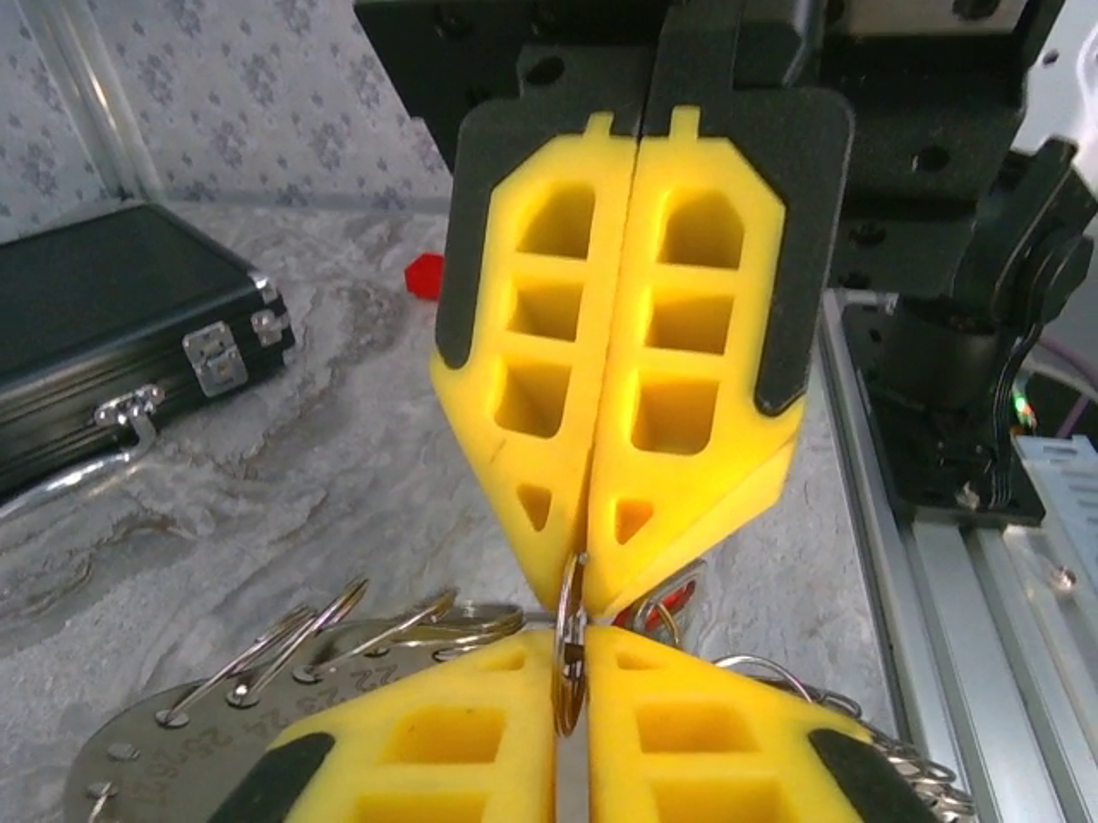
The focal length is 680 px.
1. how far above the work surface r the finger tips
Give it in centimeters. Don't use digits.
Seventeen centimetres
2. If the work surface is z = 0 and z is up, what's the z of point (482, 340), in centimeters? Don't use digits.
Twenty-one centimetres
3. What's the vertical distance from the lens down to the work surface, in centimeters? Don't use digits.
Twenty-six centimetres
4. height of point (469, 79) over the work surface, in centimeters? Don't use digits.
Twenty-three centimetres
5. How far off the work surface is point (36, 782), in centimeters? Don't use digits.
Zero centimetres
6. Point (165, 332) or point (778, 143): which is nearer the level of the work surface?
Point (165, 332)
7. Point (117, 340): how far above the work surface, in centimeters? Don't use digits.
Seven centimetres
